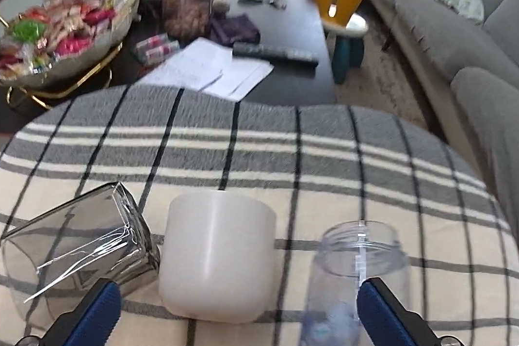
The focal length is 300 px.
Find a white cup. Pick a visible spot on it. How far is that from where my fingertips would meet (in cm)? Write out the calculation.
Where the fingertips would meet: pixel (240, 280), depth ≈ 12.9 cm
White cup: pixel (216, 271), depth ≈ 14.9 cm
Ahead = object depth - fingertip depth = 14.9 - 12.9 = 2.0 cm
Right of the fingertips ≈ -1.2 cm
Down from the fingertips ≈ 0.1 cm
Total distance = sqrt(ahead^2 + right^2 + down^2) = sqrt(2.0^2 + (-1.2)^2 + 0.1^2) = 2.3 cm
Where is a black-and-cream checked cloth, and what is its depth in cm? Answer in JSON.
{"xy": [324, 167], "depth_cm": 25.2}
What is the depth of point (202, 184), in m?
0.236
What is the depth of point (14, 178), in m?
0.226
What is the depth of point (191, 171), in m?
0.242
